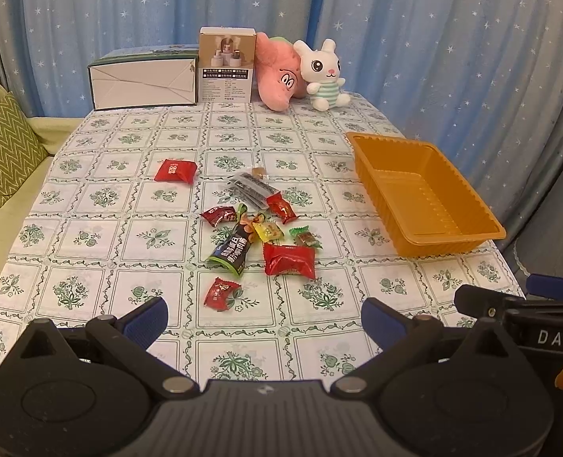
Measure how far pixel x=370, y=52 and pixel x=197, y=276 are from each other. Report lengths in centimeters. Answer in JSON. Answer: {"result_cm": 89.6}
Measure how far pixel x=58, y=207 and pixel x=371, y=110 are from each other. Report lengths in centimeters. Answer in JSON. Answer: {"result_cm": 79.7}
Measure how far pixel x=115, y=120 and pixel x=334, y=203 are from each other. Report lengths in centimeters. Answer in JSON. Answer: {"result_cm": 51.6}
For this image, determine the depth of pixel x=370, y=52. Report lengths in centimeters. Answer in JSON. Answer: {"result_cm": 82.4}
